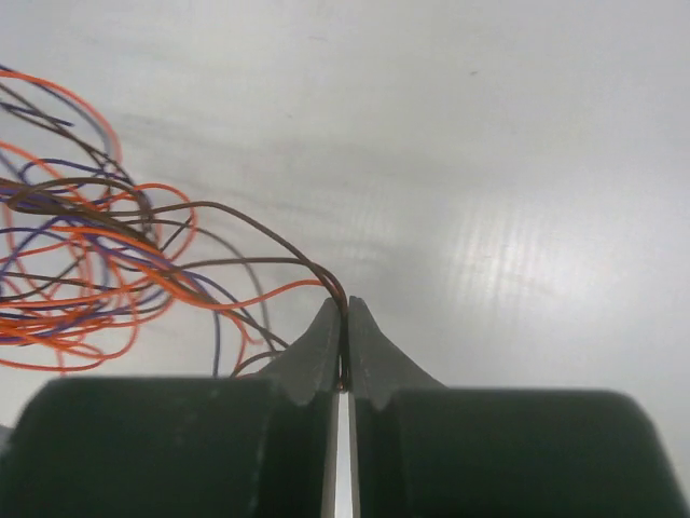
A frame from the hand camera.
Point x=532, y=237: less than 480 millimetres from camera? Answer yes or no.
yes
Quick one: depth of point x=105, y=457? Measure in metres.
0.030 metres
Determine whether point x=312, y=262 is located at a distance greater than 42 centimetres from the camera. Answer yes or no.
no
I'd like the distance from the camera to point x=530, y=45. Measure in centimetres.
21.9 centimetres
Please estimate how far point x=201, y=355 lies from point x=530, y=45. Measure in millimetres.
251 millimetres
